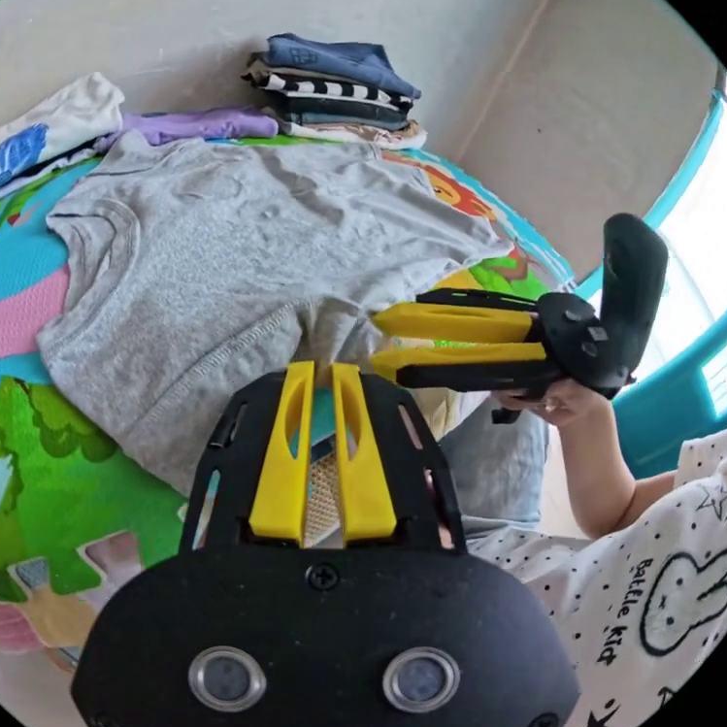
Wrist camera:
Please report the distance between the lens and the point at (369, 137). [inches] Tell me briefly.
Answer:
Seen from the camera, the point at (369, 137) lies at a depth of 30 in.
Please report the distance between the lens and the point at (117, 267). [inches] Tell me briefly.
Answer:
Seen from the camera, the point at (117, 267) lies at a depth of 9 in.
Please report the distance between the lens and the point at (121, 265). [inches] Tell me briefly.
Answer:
Seen from the camera, the point at (121, 265) lies at a depth of 9 in.
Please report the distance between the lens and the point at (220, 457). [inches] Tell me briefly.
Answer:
Seen from the camera, the point at (220, 457) lies at a depth of 3 in.
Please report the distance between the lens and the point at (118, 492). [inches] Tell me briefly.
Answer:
Seen from the camera, the point at (118, 492) lies at a depth of 6 in.
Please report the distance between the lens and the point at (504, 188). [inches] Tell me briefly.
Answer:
Seen from the camera, the point at (504, 188) lies at a depth of 67 in.
